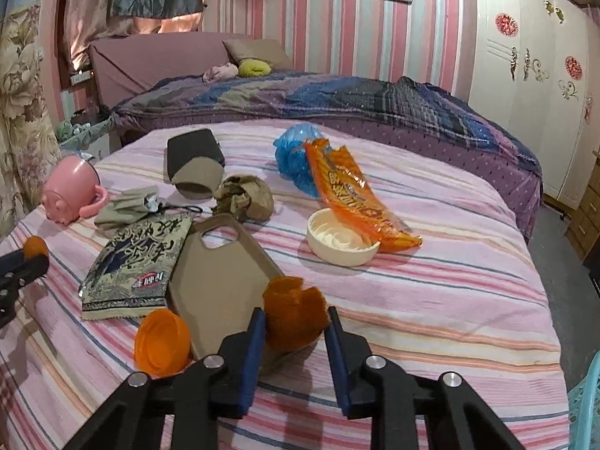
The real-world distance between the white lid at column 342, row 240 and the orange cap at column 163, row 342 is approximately 14.9 cm.
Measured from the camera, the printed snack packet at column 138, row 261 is 18.0 cm away.
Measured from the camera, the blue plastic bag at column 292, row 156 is 26.3 cm away.
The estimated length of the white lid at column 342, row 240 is 5.8 cm.
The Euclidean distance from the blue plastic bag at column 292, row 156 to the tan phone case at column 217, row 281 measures 15.6 cm.
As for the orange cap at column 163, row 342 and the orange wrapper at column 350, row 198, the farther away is the orange wrapper.
